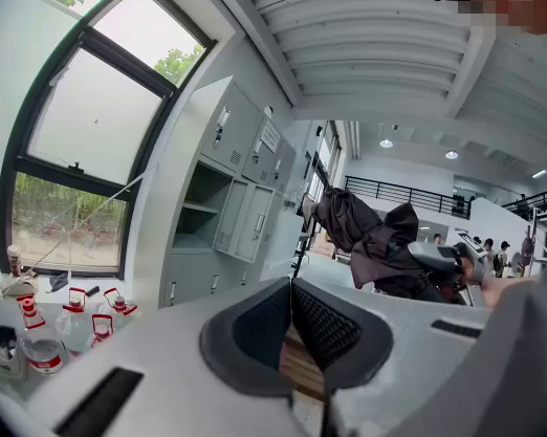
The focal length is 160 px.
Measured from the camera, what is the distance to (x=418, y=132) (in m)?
3.578

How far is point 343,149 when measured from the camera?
5836mm

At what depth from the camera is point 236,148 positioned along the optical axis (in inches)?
31.89

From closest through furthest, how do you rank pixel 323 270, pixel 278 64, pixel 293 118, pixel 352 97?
1. pixel 278 64
2. pixel 352 97
3. pixel 293 118
4. pixel 323 270

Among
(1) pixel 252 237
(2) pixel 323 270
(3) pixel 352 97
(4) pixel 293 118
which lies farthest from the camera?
(2) pixel 323 270

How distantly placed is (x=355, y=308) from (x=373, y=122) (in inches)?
84.70

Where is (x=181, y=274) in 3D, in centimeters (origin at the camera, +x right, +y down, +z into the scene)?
(-45.8, 28.3, 72.9)

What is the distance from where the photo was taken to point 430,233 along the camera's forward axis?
4.269 meters

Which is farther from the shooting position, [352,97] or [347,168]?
[347,168]

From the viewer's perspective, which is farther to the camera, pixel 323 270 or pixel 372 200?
pixel 372 200

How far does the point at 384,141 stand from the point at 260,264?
20.791 feet

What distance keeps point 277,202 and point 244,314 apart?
4.163 feet

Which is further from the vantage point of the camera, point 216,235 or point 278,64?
point 278,64

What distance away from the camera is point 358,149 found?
5.493 m

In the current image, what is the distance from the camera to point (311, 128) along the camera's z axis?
8.345ft

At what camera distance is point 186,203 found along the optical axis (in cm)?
71.9

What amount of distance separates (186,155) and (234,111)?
33.8cm

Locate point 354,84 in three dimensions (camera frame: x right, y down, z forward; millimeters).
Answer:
(923, -1548, 1306)

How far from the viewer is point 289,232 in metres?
1.631

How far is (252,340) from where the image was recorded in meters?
0.071

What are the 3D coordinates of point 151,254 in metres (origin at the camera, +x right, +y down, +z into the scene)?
(-0.620, 0.192, 0.706)

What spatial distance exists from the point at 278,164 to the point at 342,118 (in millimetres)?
1262

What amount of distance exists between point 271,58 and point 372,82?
3.710ft
